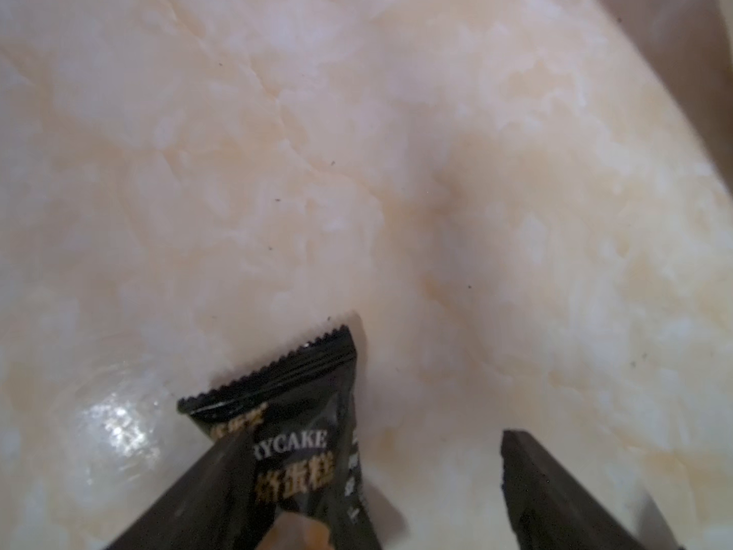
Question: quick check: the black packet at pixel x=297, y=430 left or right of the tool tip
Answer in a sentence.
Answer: With respect to the fingers, the black packet at pixel x=297, y=430 is located on the left.

